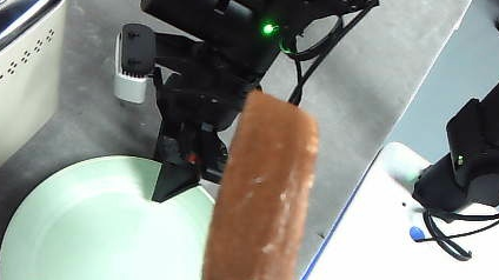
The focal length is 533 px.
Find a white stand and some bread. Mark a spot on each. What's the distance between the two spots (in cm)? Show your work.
White stand: at (409, 266), depth ≈ 58.3 cm
Bread: at (259, 184), depth ≈ 8.4 cm
Difference in the image plane ≈ 21.2 cm
Depth difference = 58.3 - 8.4 = 49.9 cm
Distance = √(difference in the image plane² + depth difference²) = √(21.2² + 49.9²) = 54.2 cm
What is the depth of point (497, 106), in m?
0.494
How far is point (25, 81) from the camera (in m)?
0.403
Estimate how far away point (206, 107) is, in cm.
45.8
